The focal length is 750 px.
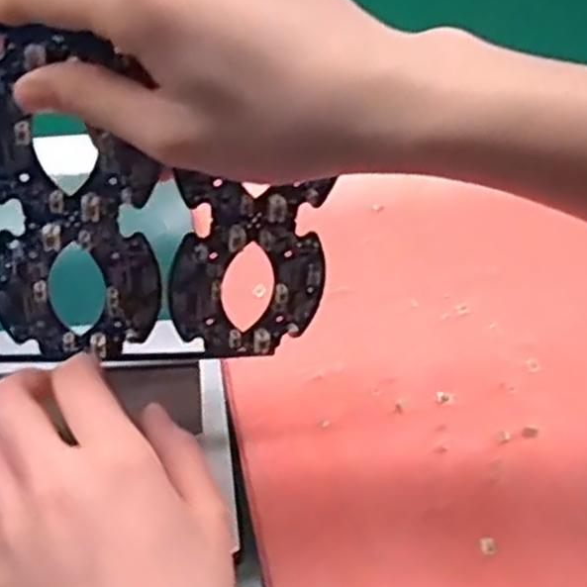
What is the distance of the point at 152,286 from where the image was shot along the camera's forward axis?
12.14 inches

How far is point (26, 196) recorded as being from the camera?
0.278m

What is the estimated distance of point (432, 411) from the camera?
15.68 inches

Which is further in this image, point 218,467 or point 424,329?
point 424,329

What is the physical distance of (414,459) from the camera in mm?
376

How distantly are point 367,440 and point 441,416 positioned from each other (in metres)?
0.044

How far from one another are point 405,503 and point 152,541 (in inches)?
6.12

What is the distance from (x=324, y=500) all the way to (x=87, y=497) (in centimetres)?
14.7

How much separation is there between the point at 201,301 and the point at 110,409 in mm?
72

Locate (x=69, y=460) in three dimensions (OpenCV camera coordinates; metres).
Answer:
(-0.077, 0.058, 0.249)

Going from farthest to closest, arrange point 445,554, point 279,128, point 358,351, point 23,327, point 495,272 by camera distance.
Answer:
point 495,272, point 358,351, point 445,554, point 23,327, point 279,128

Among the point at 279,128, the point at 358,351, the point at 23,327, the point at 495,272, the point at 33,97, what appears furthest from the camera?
the point at 495,272

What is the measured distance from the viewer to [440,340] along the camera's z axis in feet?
1.410

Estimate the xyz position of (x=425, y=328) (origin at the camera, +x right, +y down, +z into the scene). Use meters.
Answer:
(0.077, 0.021, 0.436)

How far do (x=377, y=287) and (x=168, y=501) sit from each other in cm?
22.9

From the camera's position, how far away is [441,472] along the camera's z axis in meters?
0.371

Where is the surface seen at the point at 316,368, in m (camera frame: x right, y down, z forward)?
(0.012, 0.042, 0.406)

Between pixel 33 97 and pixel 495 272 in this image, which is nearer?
pixel 33 97

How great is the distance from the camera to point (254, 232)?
303 millimetres

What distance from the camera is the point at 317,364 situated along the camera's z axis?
16.03 inches

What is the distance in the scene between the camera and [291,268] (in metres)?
0.319

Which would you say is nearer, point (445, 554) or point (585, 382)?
point (445, 554)

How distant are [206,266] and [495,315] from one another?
206mm
